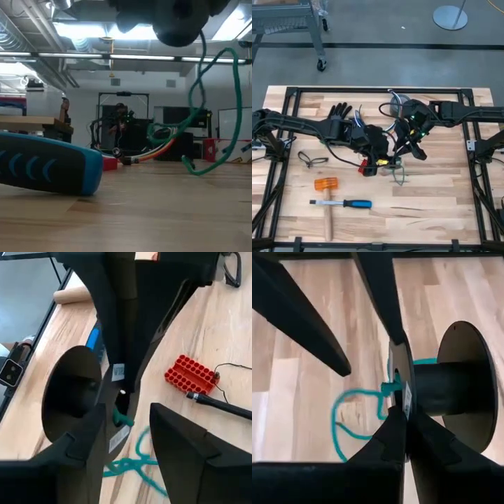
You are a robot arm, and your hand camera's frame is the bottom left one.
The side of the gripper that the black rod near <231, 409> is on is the right.
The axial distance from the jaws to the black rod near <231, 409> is 15.9 centimetres.
